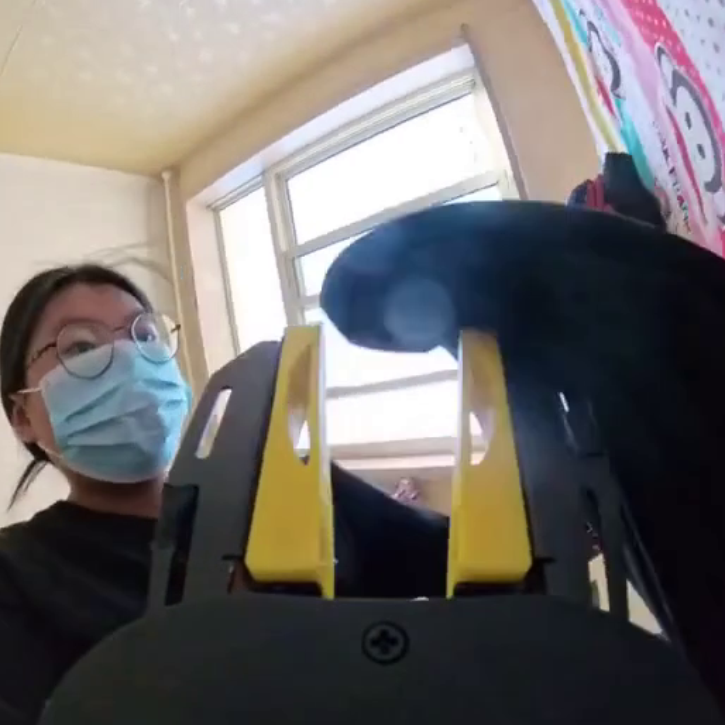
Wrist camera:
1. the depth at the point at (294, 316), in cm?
Maybe 227.5 cm.
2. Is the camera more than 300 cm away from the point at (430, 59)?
No
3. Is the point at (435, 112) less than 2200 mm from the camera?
Yes
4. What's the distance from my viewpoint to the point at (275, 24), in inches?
About 54.0 in.
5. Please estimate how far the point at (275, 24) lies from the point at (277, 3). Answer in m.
Around 0.137 m.
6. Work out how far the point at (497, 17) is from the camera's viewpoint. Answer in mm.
About 1218 mm from the camera.
